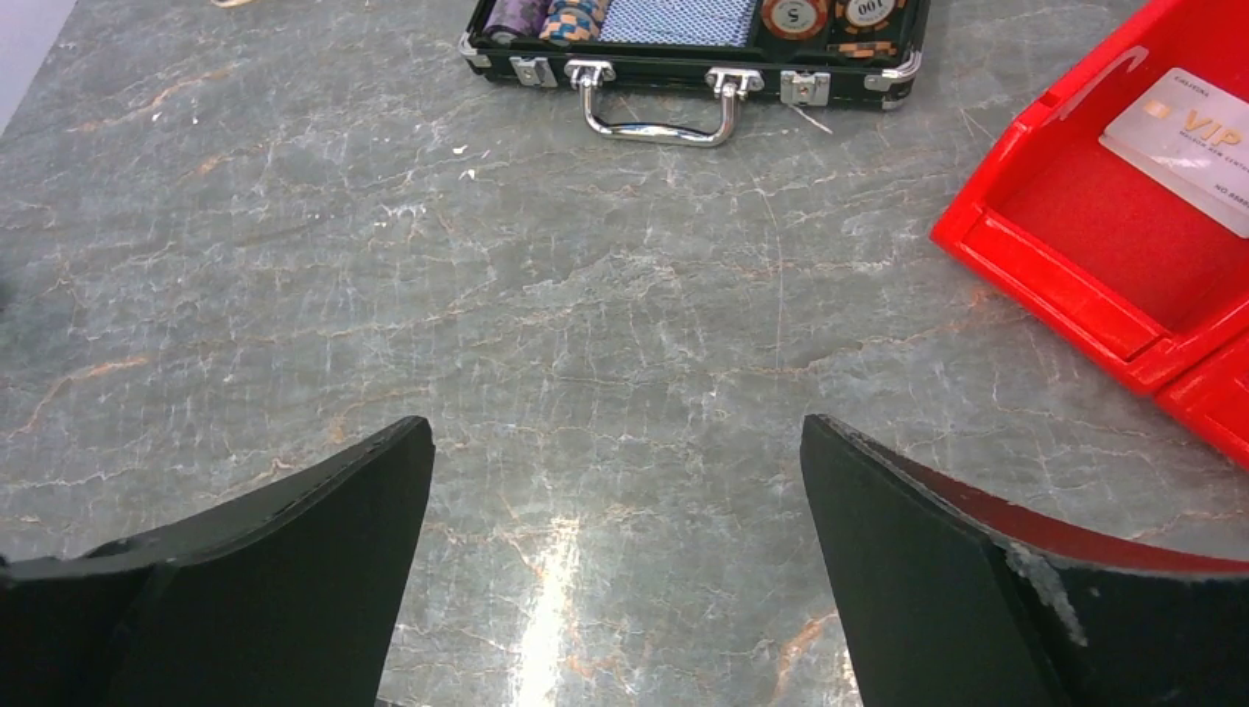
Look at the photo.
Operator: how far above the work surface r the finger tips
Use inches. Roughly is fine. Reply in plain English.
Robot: The tips are 8 inches up.
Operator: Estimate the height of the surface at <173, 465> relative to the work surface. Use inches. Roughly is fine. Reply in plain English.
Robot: Its height is 0 inches.
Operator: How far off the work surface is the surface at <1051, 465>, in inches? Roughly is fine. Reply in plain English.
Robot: Its height is 0 inches.
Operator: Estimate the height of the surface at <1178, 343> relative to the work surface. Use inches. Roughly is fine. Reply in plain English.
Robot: Its height is 2 inches.
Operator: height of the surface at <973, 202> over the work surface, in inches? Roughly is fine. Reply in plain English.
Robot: Its height is 2 inches.
